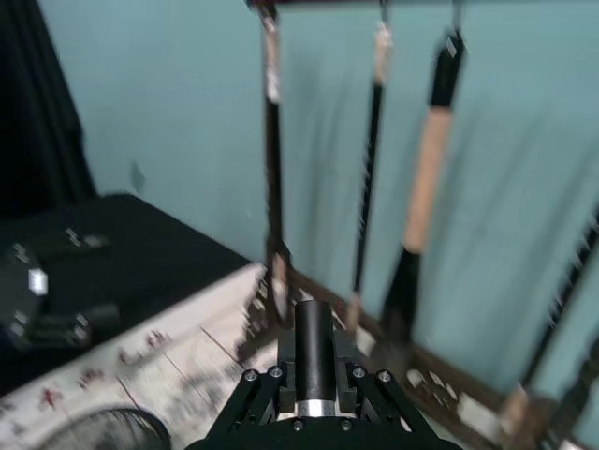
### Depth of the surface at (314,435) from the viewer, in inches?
4.1 in

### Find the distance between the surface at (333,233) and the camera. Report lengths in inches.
17.4 in

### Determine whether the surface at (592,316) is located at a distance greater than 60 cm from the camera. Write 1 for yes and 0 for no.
0

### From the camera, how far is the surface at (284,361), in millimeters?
150 mm

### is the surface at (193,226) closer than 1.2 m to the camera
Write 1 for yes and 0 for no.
1

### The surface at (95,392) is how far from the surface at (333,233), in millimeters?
293 mm

